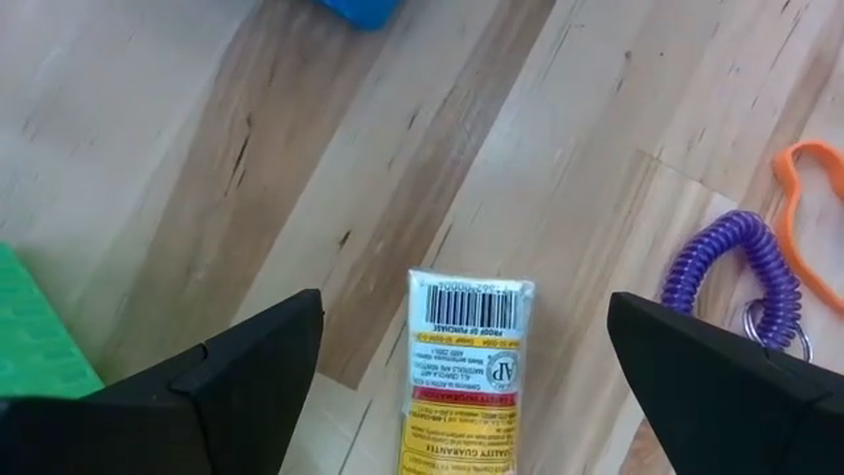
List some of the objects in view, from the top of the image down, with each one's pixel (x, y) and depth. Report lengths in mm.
orange plastic scissors: [826, 151]; 145 mm
purple spiral keychain: [772, 321]; 136 mm
yellow and white box: [467, 347]; 119 mm
green plastic block: [38, 356]; 116 mm

